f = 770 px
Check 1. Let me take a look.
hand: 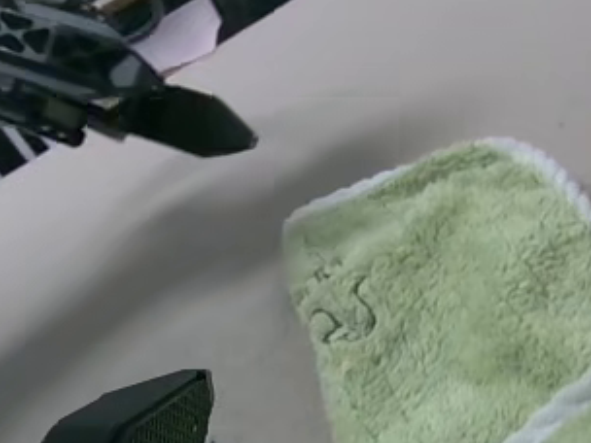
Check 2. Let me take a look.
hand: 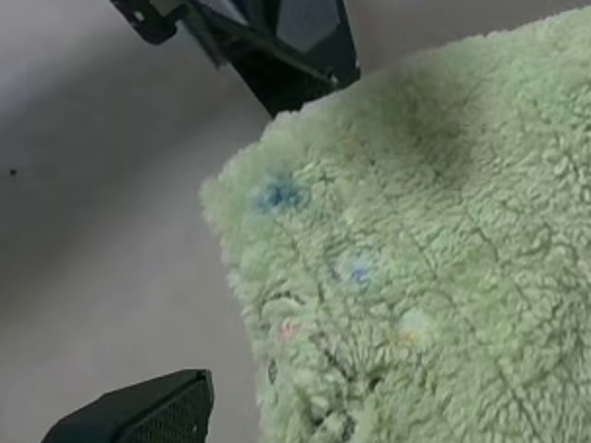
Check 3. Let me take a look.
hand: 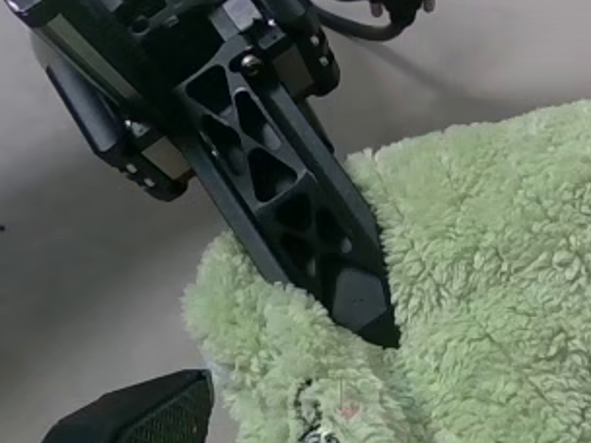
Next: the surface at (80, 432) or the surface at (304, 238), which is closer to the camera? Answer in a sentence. Measured from the camera, the closer of the surface at (80, 432) and the surface at (304, 238) is the surface at (80, 432).
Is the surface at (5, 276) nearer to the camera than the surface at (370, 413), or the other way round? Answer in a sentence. Out of the surface at (370, 413) and the surface at (5, 276), closest to the camera is the surface at (370, 413).
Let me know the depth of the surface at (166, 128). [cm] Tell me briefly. The depth at the surface at (166, 128) is 18.0 centimetres.
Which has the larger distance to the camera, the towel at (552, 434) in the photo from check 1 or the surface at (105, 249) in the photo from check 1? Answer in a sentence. Between the towel at (552, 434) in the photo from check 1 and the surface at (105, 249) in the photo from check 1, the one lying at greater depth is the surface at (105, 249) in the photo from check 1.
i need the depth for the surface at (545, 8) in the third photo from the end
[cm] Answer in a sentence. Relative to the camera, the surface at (545, 8) in the third photo from the end sits at a depth of 45.6 centimetres.
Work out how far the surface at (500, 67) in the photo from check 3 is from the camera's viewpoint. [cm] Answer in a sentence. In camera coordinates, the surface at (500, 67) in the photo from check 3 has a depth of 27.7 centimetres.
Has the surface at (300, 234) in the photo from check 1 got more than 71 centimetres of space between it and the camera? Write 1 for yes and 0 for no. 0
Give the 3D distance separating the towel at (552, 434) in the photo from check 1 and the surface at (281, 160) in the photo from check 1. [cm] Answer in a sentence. The direct distance between the towel at (552, 434) in the photo from check 1 and the surface at (281, 160) in the photo from check 1 works out to 27.0 centimetres.
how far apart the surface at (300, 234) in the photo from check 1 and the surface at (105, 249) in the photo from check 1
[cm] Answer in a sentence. The segment joining the surface at (300, 234) in the photo from check 1 and the surface at (105, 249) in the photo from check 1 has a length of 14.9 centimetres.
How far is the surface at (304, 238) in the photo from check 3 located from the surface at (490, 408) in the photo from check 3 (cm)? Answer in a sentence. The vector from the surface at (304, 238) in the photo from check 3 to the surface at (490, 408) in the photo from check 3 has a length of 5.4 centimetres.
